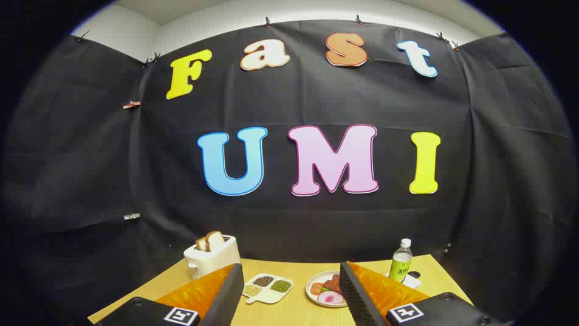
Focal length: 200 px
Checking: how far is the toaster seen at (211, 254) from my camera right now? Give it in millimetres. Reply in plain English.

Seen from the camera, the toaster seen at (211, 254) lies at a depth of 567 mm.

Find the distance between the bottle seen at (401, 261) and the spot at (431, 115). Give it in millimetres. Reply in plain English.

The estimated distance from the spot at (431, 115) to the bottle seen at (401, 261) is 745 mm.

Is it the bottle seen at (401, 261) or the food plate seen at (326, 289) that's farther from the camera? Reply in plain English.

Looking at the bottle seen at (401, 261) and the food plate seen at (326, 289), the one further back is the food plate.

